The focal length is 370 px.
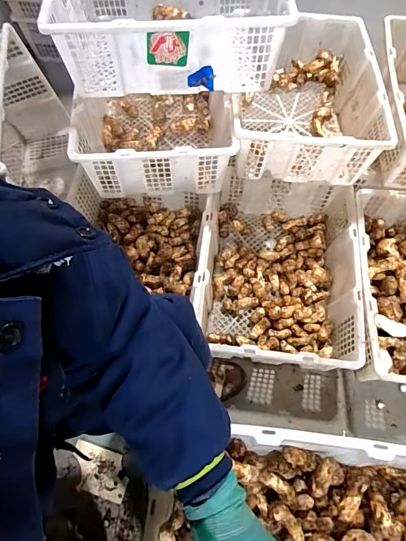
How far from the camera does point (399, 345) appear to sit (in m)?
0.842

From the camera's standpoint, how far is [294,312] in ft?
3.013

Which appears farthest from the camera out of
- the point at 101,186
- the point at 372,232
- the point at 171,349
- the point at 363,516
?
the point at 372,232

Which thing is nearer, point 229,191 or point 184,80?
point 184,80

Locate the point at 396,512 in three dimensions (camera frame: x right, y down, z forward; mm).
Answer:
(302, 378, 578)

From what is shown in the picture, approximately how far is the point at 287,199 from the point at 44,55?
3.377 ft

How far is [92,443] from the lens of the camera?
31.82 inches

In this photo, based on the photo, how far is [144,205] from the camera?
1051 mm

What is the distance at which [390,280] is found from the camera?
87.3 centimetres

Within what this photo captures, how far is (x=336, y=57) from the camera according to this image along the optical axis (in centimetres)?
103.0

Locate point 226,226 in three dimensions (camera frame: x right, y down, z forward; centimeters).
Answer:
(6.7, -12.3, 103.8)

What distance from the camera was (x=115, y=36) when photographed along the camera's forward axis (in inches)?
27.23

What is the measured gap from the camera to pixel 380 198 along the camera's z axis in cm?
94.2

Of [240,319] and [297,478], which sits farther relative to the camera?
[240,319]

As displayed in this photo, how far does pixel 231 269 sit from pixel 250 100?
47.5cm

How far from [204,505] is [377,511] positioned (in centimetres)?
34.7

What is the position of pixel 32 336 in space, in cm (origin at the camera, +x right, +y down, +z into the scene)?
(-7.2, 2.8, 15.6)

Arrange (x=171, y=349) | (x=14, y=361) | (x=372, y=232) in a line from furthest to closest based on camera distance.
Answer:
(x=372, y=232), (x=171, y=349), (x=14, y=361)

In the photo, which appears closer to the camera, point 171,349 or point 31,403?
point 31,403

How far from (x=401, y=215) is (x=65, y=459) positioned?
1.012m

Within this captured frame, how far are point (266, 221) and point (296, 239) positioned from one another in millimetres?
103

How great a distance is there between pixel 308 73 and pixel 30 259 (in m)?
1.090

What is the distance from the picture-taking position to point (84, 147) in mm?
804
